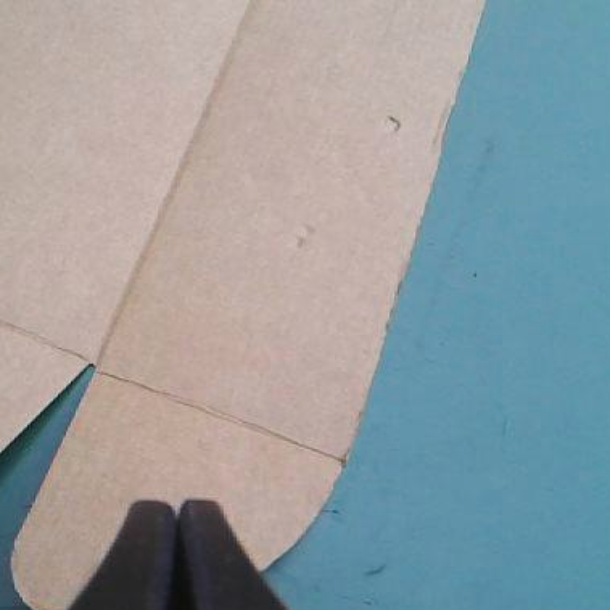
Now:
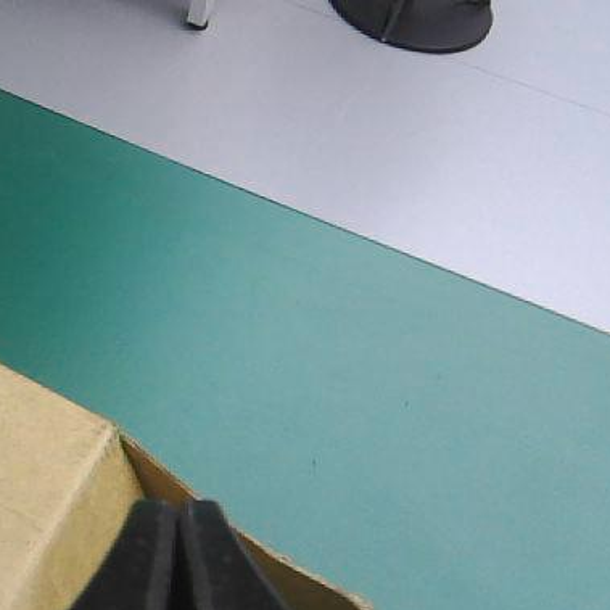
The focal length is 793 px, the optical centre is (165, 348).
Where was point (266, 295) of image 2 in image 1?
out of view
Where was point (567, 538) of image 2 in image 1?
out of view
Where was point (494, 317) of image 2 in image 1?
out of view
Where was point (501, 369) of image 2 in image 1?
out of view
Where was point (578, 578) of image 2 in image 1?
out of view
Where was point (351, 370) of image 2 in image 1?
out of view
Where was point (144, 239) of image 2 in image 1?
out of view
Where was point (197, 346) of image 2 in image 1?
out of view
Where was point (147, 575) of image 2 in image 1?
on the gripper
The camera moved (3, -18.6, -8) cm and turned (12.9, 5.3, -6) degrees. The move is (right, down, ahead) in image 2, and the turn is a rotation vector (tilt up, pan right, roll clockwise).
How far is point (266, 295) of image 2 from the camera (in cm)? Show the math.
Same point in image 1: out of view, so can't triangulate
Depth ≈ 60.4 cm
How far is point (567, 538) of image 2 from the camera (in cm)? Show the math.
Same point in image 1: out of view, so can't triangulate
Depth ≈ 51.8 cm
